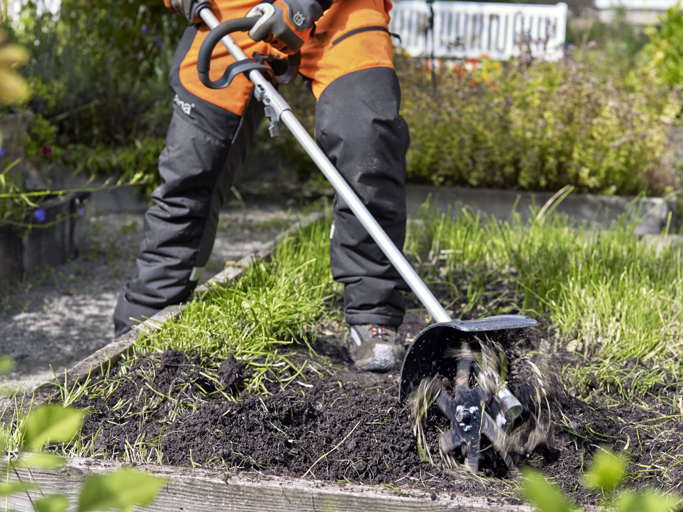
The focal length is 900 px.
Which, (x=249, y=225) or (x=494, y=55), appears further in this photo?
(x=494, y=55)

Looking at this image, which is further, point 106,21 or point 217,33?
point 106,21

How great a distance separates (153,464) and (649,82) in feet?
20.0

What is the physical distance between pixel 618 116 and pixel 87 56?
320 cm

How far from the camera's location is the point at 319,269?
3.31 m

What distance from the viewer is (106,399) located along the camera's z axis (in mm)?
2260

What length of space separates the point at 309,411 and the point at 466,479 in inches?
18.4

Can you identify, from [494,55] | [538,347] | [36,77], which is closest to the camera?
[538,347]

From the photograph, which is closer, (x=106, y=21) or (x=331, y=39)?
(x=331, y=39)

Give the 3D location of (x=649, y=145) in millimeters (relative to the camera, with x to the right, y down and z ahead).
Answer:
(1777, -639, 5247)

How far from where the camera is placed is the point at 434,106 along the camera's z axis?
5440 mm

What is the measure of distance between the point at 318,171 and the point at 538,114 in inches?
58.6

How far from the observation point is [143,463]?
1940 millimetres

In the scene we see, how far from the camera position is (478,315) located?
3149 mm

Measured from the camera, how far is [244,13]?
115 inches

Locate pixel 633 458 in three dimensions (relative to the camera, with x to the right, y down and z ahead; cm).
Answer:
(68, 47, 215)

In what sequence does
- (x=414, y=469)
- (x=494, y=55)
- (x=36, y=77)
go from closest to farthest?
1. (x=414, y=469)
2. (x=36, y=77)
3. (x=494, y=55)

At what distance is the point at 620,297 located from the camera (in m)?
3.03

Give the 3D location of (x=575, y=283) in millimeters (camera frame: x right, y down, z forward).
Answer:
(790, 92, 3090)

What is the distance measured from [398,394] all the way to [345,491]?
25.8 inches

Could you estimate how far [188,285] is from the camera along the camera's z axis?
2983 millimetres

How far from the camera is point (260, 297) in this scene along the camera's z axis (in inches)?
112

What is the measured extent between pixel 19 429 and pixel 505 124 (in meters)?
3.81
